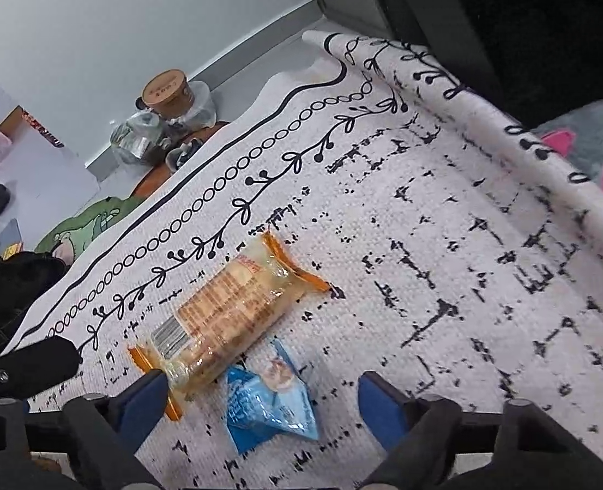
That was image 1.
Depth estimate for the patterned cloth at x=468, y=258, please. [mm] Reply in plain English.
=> The scene depth at the patterned cloth at x=468, y=258 is 185 millimeters.
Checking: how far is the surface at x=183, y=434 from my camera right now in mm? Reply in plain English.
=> Measured from the camera, the surface at x=183, y=434 is 202 millimeters away.
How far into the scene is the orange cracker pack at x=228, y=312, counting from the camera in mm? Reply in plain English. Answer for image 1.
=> From where the picture was taken, the orange cracker pack at x=228, y=312 is about 196 millimeters away.
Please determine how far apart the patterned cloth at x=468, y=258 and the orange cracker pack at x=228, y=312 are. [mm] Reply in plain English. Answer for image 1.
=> The orange cracker pack at x=228, y=312 lies at a distance from the patterned cloth at x=468, y=258 of about 120 millimeters.
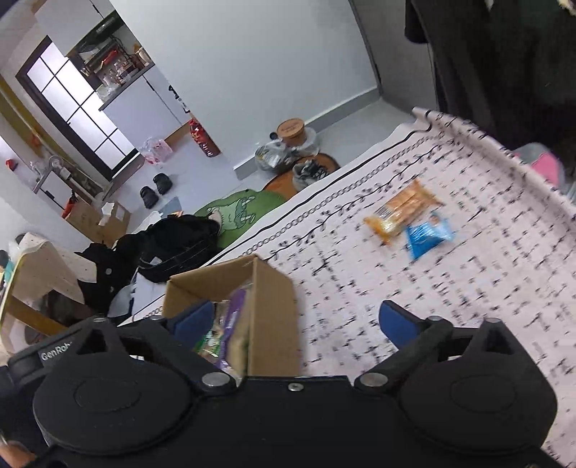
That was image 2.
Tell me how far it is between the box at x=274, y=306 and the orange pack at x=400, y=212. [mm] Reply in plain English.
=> Measured point to point, the box at x=274, y=306 and the orange pack at x=400, y=212 are 188 millimeters apart.
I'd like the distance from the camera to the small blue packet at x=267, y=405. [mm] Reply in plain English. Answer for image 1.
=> The z-distance from the camera to the small blue packet at x=267, y=405 is 160 millimeters.
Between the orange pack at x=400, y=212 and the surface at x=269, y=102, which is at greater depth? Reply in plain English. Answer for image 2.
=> Of the pair the orange pack at x=400, y=212 and the surface at x=269, y=102, the one farther out is the surface at x=269, y=102.
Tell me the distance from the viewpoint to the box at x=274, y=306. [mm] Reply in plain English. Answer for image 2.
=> The distance between the lens and the box at x=274, y=306 is 285 millimeters.
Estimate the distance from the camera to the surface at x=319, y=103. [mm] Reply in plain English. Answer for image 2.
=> Measured from the camera, the surface at x=319, y=103 is 1272 millimeters away.
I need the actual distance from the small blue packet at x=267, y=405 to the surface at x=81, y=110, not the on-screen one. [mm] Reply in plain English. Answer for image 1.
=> The estimated distance from the surface at x=81, y=110 to the small blue packet at x=267, y=405 is 1178 millimeters.
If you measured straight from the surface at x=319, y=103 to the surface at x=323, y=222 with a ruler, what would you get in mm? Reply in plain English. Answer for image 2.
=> Between the surface at x=319, y=103 and the surface at x=323, y=222, the distance is 1105 millimeters.
